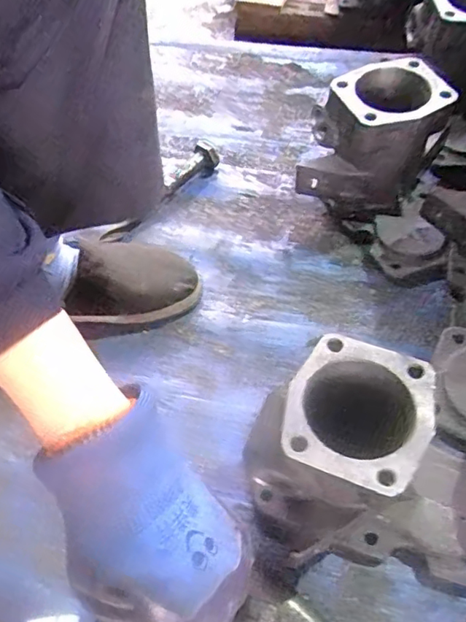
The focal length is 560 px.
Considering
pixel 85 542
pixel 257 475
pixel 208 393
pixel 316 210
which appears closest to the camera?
pixel 85 542

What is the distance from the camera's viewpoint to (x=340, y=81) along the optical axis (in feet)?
1.921

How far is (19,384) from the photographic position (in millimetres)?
271

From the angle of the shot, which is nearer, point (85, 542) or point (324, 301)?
point (85, 542)

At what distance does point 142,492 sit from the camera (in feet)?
0.886

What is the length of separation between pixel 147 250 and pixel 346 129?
0.762 feet

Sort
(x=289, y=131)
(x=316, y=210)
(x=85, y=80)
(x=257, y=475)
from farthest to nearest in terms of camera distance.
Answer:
(x=289, y=131) → (x=316, y=210) → (x=257, y=475) → (x=85, y=80)

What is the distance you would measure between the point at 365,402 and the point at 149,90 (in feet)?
0.888

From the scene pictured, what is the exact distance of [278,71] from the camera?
2.698ft

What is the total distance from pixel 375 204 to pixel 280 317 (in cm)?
16.6

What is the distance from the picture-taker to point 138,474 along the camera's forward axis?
27.2 cm

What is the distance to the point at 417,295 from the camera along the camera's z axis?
58.2cm

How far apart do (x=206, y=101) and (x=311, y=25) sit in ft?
1.016

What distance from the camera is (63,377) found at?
0.899 feet

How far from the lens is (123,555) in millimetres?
259

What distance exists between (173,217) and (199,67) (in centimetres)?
29.3

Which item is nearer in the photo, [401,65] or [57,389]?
[57,389]

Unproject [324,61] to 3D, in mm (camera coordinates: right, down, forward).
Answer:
(127, -351, 827)

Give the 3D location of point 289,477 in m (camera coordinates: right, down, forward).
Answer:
(0.038, 0.113, 0.381)

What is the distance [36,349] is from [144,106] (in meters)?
0.216

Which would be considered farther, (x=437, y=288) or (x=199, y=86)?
(x=199, y=86)

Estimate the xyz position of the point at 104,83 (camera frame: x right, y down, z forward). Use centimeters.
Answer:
(-8.5, -14.9, 37.1)

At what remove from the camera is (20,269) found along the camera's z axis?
27.0 centimetres
